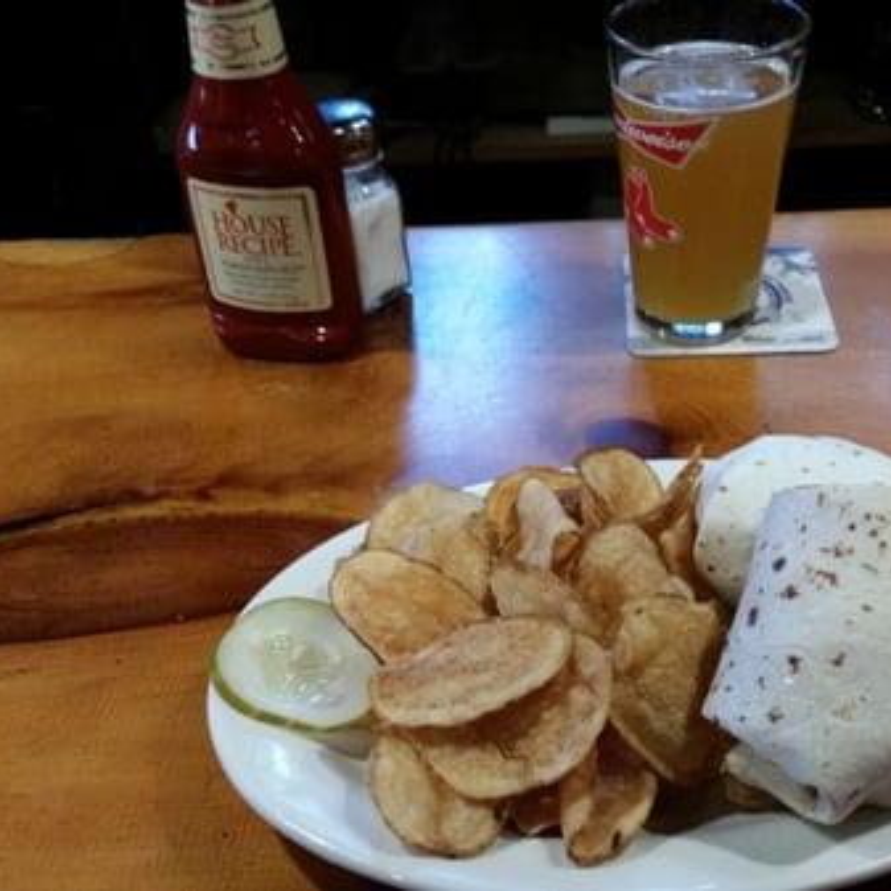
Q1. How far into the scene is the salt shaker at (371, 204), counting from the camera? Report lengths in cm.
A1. 96 centimetres.

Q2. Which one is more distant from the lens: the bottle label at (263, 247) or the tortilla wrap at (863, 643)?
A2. The bottle label.

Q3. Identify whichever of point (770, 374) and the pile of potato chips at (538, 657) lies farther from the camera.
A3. Point (770, 374).

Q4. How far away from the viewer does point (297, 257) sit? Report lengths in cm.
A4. 91 centimetres.

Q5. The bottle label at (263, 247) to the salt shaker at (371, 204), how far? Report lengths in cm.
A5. 7 centimetres.

